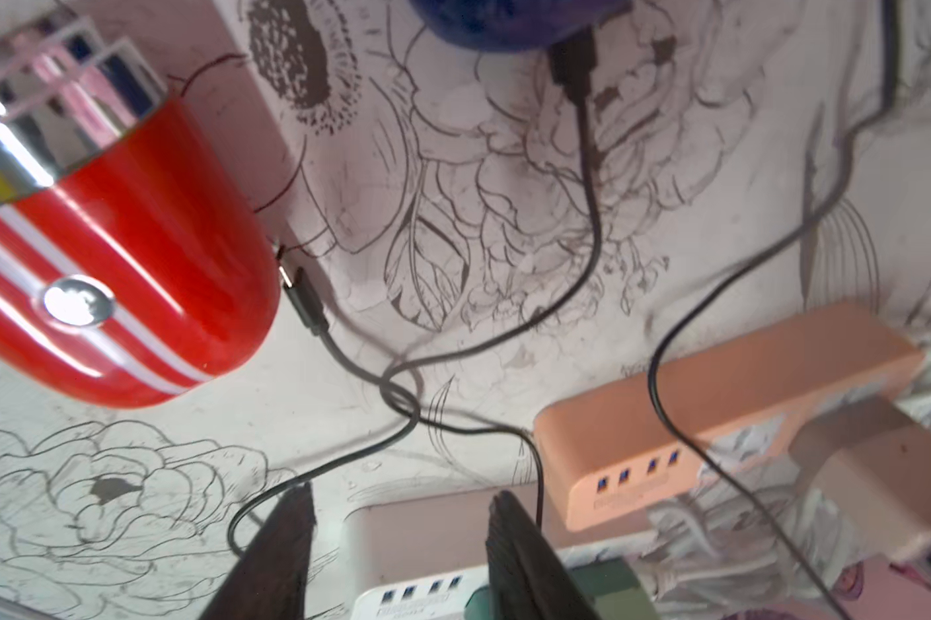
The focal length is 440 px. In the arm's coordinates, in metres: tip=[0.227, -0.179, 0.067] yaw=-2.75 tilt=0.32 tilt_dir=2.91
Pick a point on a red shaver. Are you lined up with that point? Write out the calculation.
Red shaver: pixel (84, 259)
Where the gripper would land: (356, 320)
Error right in the picture: about -0.047 m
Error up in the picture: about 0.055 m
Picture right, in the arm's axes = (cos(yaw), sin(yaw)) = (cos(-2.75), sin(-2.75)) = (-0.924, -0.382)
Picture up, in the arm's axes = (-sin(yaw), cos(yaw)) = (0.382, -0.924)
Move = error right * picture right + error up * picture up = -0.047 * (-0.924, -0.382) + 0.055 * (0.382, -0.924) = (0.064, -0.033) m
Goal = tip + move = (0.227, -0.179) + (0.064, -0.033) = (0.291, -0.212) m
Length of the move = sqrt(0.064^2 + (-0.033)^2) = 0.072 m
Lined up (within 0.02 m)? 0.072 >= 0.02, so no
